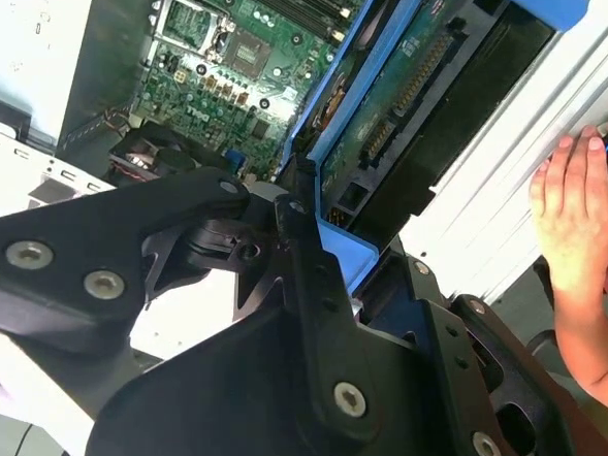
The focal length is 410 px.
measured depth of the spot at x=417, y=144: 11.8 centimeters
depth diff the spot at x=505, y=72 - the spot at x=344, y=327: 2.5 centimeters
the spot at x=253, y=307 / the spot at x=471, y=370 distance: 5.2 centimeters
